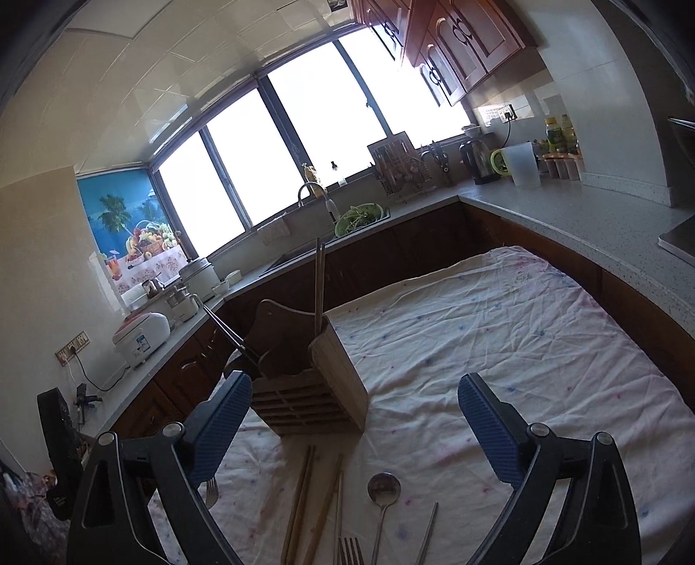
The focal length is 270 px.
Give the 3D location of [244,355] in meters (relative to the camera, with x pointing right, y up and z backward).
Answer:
(-0.151, -0.080, -0.347)

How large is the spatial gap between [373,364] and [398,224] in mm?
930

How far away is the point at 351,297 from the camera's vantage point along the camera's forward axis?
140.3 cm

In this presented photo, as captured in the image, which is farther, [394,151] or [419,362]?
[394,151]

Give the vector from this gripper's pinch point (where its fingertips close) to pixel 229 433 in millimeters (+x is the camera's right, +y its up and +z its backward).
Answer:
(-47, -14, 47)

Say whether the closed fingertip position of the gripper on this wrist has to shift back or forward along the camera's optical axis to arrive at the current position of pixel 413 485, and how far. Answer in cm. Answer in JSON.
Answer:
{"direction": "forward", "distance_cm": 8.4}

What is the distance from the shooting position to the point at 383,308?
1.839ft

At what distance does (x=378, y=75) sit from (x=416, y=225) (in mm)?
1314

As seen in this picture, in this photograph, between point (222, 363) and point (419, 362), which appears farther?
point (222, 363)

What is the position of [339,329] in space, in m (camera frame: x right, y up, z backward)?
(-0.028, -0.067, -0.569)

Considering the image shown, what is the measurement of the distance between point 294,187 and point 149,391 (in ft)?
5.534

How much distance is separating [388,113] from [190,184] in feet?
5.835

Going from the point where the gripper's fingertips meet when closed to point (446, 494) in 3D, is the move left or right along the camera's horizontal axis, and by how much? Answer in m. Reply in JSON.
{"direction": "right", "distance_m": 0.086}

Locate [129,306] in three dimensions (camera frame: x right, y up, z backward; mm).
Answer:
(-1467, -52, -1302)

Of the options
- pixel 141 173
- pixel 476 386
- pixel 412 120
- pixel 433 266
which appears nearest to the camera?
pixel 476 386

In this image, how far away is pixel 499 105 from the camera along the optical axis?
1084mm

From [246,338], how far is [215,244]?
2166 mm

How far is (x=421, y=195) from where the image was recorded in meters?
1.479

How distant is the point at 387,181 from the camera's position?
146.3 centimetres

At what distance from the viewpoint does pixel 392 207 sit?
1479mm

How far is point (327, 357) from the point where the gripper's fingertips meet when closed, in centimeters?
16.4

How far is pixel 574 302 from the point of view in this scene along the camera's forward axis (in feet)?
0.976

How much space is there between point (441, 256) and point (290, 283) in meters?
0.789

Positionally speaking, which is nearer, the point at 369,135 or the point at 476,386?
the point at 476,386

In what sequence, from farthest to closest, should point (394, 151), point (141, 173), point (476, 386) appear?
point (141, 173) → point (394, 151) → point (476, 386)

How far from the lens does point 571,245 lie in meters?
0.365

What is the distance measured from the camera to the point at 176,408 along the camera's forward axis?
3.044ft
